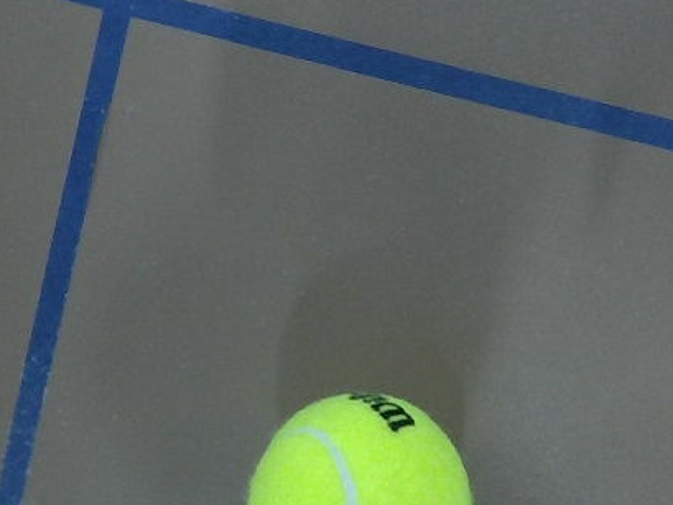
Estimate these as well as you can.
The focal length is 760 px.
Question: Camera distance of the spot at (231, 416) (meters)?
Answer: 0.286 meters.

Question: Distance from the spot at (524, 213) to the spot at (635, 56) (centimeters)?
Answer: 6.5 centimeters.

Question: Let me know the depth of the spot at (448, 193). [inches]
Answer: 10.4 inches.

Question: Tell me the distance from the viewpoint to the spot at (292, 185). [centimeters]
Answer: 27.0 centimeters.

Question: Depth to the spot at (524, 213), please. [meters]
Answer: 0.261 meters.

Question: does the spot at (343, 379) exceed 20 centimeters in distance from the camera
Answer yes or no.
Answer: Yes.

